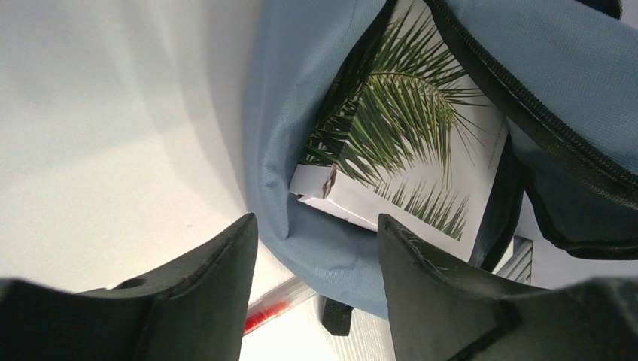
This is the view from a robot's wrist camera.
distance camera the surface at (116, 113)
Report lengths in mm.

Approx. 164 mm.

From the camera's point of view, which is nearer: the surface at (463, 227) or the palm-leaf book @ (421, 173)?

The palm-leaf book @ (421, 173).

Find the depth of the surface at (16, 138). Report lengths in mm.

Approx. 143 mm.

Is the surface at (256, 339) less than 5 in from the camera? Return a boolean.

False

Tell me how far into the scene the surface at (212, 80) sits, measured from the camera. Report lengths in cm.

Approx. 19.0 cm.

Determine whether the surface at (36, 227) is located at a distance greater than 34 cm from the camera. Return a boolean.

False

